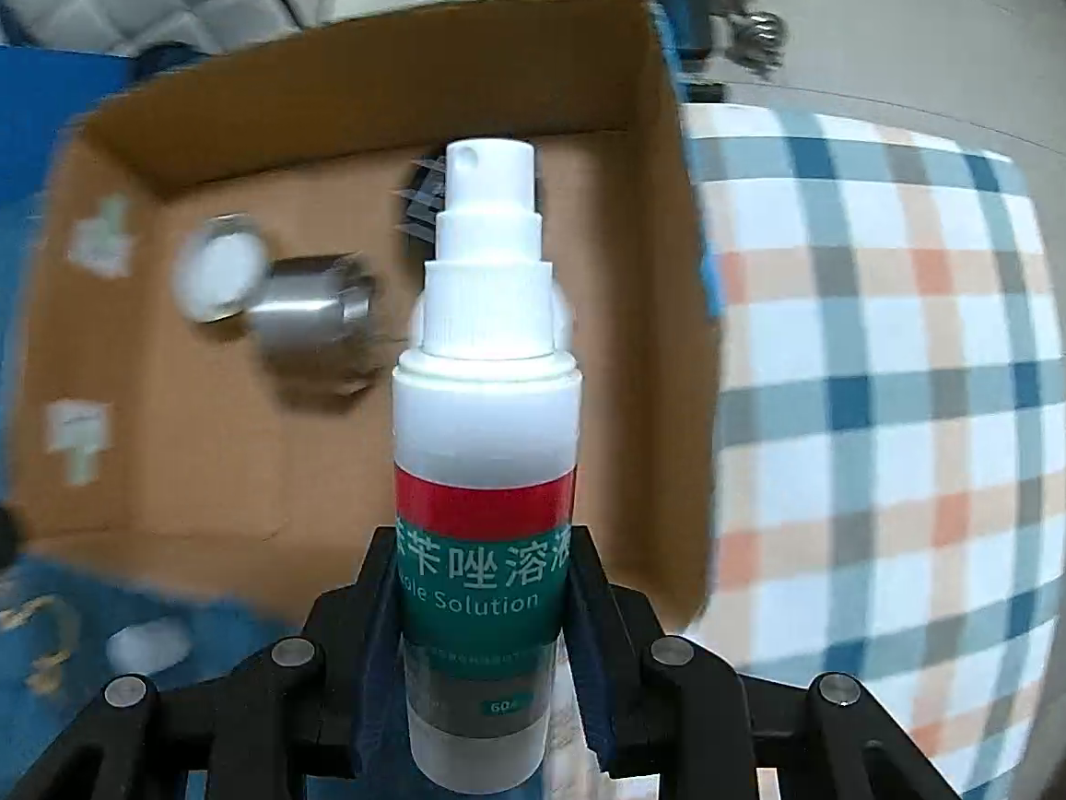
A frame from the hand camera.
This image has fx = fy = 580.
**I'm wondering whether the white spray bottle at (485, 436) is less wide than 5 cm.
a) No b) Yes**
b)

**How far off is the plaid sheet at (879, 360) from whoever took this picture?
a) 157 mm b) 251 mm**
b)

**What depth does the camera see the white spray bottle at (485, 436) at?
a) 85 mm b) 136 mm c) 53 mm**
a)

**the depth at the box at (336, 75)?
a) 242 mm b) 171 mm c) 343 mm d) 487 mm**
a)

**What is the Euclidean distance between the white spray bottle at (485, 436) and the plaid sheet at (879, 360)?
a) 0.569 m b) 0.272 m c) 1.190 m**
b)

